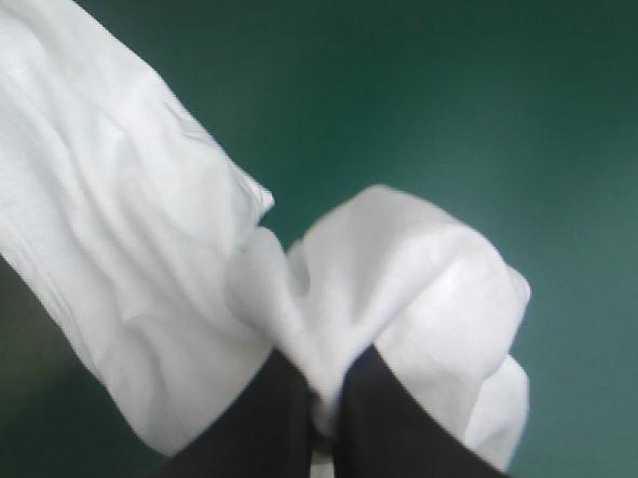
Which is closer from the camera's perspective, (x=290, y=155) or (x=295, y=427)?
(x=295, y=427)

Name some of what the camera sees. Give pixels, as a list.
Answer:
- T-shirt [116,229]

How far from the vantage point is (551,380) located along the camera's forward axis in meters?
0.366

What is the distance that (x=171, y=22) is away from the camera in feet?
1.526

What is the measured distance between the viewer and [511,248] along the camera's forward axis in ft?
1.294

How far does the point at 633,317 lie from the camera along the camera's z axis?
37.8 cm

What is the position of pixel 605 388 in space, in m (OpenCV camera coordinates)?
(0.192, 0.100, 0.366)

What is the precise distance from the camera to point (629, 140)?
422mm

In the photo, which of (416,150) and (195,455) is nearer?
(195,455)

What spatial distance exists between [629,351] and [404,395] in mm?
351

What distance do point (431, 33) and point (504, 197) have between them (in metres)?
0.161

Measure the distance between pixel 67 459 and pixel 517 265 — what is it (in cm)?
32.7

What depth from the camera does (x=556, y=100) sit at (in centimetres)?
43.5

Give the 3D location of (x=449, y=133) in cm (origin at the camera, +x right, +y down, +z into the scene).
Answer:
(10.5, -8.5, 42.5)

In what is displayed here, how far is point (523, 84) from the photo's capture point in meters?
0.440

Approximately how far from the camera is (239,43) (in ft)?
1.494

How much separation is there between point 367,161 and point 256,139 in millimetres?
91
